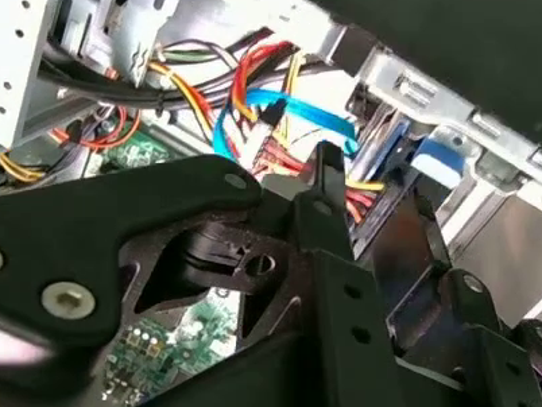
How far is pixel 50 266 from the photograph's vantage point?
7.4 cm

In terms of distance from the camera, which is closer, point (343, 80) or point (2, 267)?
point (2, 267)

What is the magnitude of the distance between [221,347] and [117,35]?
0.245 m

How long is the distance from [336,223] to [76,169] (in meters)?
0.310

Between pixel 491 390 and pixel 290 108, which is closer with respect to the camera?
pixel 491 390

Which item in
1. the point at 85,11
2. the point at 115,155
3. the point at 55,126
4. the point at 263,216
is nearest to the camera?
the point at 263,216

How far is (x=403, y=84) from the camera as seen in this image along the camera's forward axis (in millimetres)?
157

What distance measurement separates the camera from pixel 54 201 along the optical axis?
0.086 m

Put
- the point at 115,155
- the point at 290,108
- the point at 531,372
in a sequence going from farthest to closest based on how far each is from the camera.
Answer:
the point at 115,155 → the point at 290,108 → the point at 531,372

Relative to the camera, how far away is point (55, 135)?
1.118ft

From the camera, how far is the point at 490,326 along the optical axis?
4.27 inches

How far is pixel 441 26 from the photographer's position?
143 mm

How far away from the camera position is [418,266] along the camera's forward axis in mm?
127

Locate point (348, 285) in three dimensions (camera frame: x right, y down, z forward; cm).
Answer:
(1.4, 1.4, 9.2)

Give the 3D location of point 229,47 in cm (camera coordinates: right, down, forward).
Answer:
(-2.4, -9.5, 33.9)

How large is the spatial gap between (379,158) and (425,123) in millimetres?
24

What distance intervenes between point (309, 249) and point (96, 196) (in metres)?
0.039

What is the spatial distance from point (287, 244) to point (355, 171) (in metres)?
0.091

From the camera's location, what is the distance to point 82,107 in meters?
0.328

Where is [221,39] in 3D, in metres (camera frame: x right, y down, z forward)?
(-0.029, -0.100, 0.339)

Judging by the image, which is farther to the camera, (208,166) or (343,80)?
(343,80)

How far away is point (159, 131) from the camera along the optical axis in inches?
14.58

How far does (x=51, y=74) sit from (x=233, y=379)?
0.728 feet
